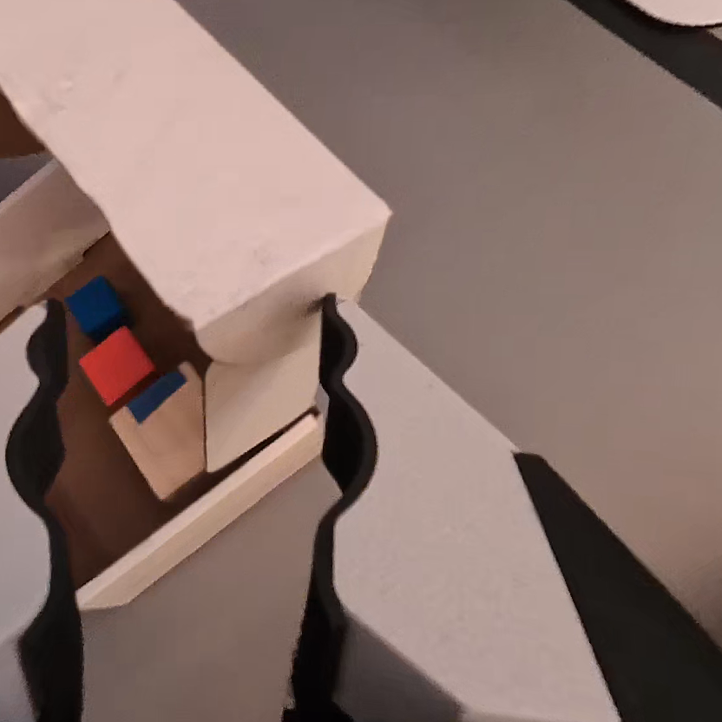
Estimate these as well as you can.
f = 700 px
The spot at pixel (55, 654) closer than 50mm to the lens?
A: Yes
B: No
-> B
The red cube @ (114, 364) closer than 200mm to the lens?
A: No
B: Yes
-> A
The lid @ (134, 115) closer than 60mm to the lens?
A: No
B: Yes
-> A
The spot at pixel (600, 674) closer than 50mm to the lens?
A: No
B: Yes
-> A
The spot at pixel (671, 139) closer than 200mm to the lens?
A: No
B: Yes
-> A
